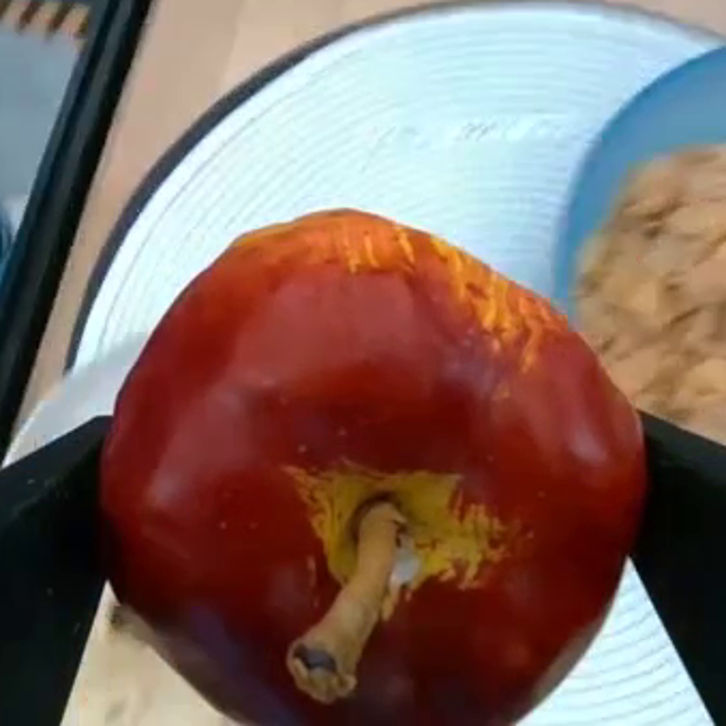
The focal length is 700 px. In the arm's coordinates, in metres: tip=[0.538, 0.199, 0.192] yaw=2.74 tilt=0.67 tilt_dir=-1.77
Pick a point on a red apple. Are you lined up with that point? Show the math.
Red apple: at (369, 459)
Going straight down, the gripper lands at: (357, 454)
Gap right in the image ≈ 0.003 m
Gap up in the image ≈ -0.005 m
Image right, in the arm's axes = (cos(yaw), sin(yaw)) = (cos(2.74), sin(2.74)) = (-0.920, 0.391)
Image up, in the arm's axes = (-sin(yaw), cos(yaw)) = (-0.391, -0.920)
Move = gap right × image right + gap up × image up = 0.003 × (-0.920, 0.391) + (-0.005) × (-0.391, -0.920) = (-0.001, 0.006) m
New position = tip + move = (0.538, 0.199) + (-0.001, 0.006) = (0.537, 0.205) m
Distance to move = √((-0.001)² + 0.006²) = 0.006 m
Lined up (within 0.02 m)? 0.006 < 0.02, so yes
